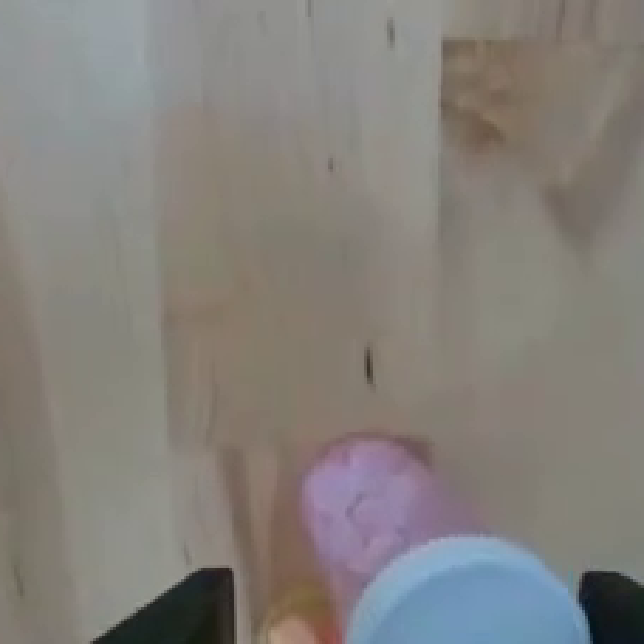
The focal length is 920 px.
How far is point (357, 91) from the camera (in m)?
0.134
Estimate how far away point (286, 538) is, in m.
0.150
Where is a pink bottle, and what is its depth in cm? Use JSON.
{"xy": [377, 509], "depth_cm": 13.7}
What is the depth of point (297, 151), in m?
0.135
